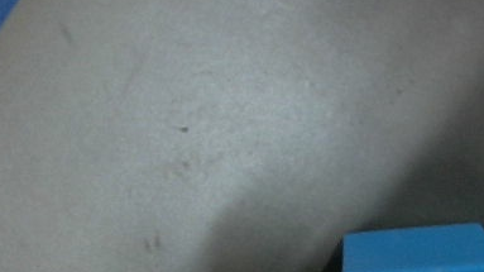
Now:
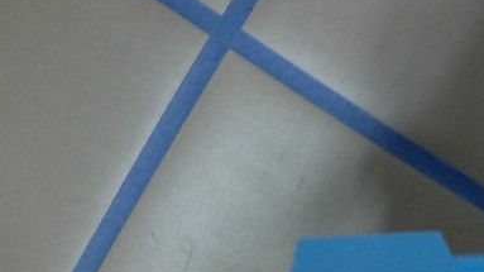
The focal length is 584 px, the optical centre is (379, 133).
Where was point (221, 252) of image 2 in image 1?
[188, 77]
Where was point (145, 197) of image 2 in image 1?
out of view
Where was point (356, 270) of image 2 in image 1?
moved
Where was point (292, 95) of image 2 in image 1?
out of view
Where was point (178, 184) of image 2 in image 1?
out of view
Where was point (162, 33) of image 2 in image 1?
out of view
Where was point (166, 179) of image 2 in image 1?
out of view
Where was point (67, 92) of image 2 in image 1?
out of view
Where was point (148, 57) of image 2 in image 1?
out of view
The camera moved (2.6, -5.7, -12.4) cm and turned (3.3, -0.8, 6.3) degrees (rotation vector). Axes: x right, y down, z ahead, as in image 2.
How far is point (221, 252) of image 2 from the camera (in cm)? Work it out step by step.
Same point in image 1: (188, 77)
Lens distortion: small
Without the rotation = (188, 77) rotated by (-3.3, 0.8, -6.3) degrees = (194, 132)
Disparity in y = 132 − 252 = -120 px
Pixels from centre = 132 − 133 = -1 px
Depth = (focal length × move down − pixels from centre × move ahead) / disparity = (584 × (-5.7) − (-1) × (-12.4)) / (-120) = (-3328.8 − 12.4) / (-120) = -3341.2 / (-120) = 27.8 cm
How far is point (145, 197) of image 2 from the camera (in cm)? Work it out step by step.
Same point in image 1: out of view, so can't triangulate
Depth by eye ≈ 27.5 cm
